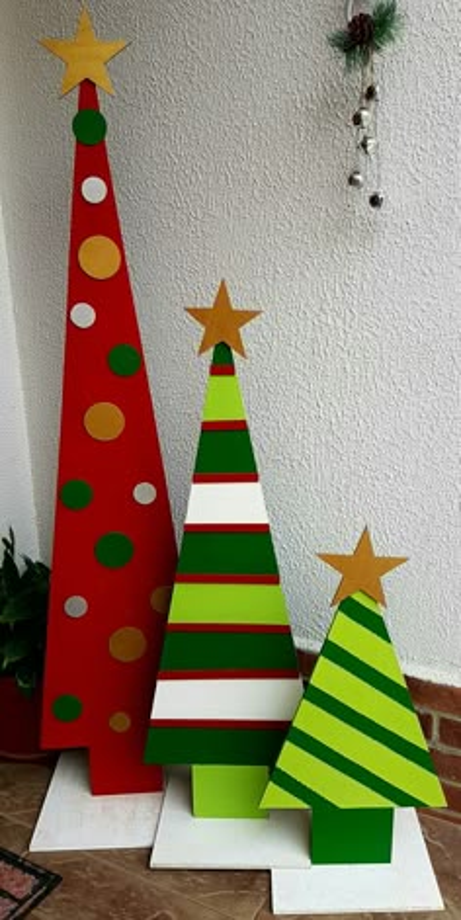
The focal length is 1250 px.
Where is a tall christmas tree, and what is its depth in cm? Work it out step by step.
Location: (102, 479)
Endpoints: (84, 10), (114, 790)
Apparent size = √((114 - 84)² + (790 - 10)²) = 781 px
Physical size ≈ 165.5 cm
Distance from the camera = focal length × physical size / apparent size = 1250 × 165.5 / 781 = 264.9 cm
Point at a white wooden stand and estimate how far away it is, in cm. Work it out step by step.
Location: (225, 836)
Endpoints: (159, 827), (305, 846)
Apparent size = √((305 - 159)² + (846 - 827)²) = 147 px
Physical size ≈ 30.9 cm
Distance from the camera = focal length × physical size / apparent size = 1250 × 30.9 / 147 = 262.8 cm
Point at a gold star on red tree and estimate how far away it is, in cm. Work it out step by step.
Location: (84, 55)
Endpoints: (75, 36), (110, 92)
Apparent size = √((110 - 75)² + (92 - 36)²) = 66 px
Physical size ≈ 13.2 cm
Distance from the camera = focal length × physical size / apparent size = 1250 × 13.2 / 66 = 250.0 cm
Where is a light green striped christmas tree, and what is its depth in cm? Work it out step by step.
Location: (225, 608)
Endpoints: (225, 288), (225, 815)
Apparent size = 815 - 288 = 527 px
Physical size ≈ 108.6 cm
Distance from the camera = focal length × physical size / apparent size = 1250 × 108.6 / 527 = 257.6 cm
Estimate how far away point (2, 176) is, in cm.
293.0
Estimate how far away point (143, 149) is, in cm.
273.2
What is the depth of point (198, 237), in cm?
272.1
